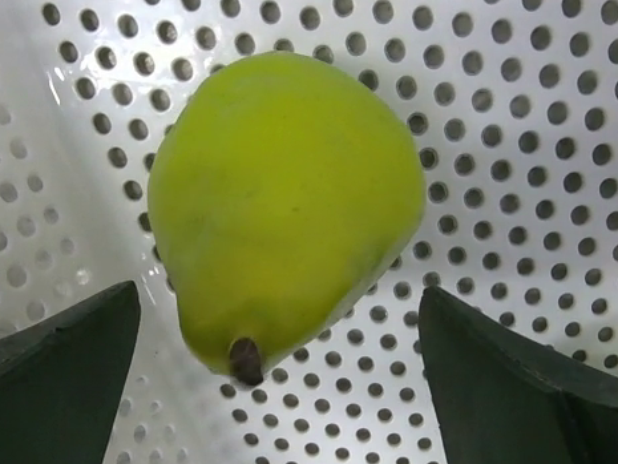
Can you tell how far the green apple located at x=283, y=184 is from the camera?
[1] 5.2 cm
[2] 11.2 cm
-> 2
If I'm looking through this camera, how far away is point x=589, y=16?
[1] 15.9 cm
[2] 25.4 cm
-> 1
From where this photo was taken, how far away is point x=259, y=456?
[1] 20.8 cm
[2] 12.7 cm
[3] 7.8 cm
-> 1
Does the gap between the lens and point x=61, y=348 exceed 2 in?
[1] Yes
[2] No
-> 1
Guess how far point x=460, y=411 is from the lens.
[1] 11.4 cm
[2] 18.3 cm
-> 1
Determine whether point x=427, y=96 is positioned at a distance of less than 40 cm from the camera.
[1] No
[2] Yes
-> 2
